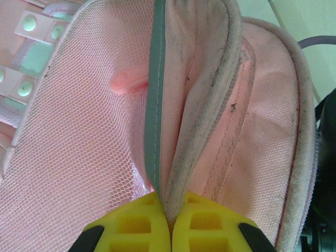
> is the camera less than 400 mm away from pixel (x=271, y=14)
no
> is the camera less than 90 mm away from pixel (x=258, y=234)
yes
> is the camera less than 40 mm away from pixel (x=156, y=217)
no
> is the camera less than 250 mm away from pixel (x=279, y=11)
no
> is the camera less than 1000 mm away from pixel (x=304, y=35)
yes
